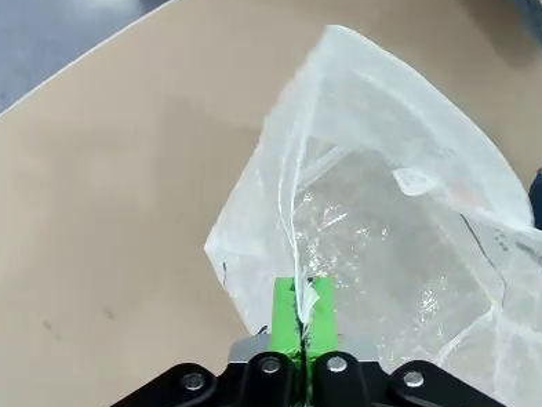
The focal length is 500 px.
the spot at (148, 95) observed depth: 390 mm.
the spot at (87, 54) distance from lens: 377 mm.
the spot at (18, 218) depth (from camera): 385 mm.
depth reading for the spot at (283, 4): 391 mm.
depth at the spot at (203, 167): 405 mm.
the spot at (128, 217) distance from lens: 401 mm.
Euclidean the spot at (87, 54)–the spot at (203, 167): 134 mm.
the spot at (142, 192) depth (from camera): 401 mm.
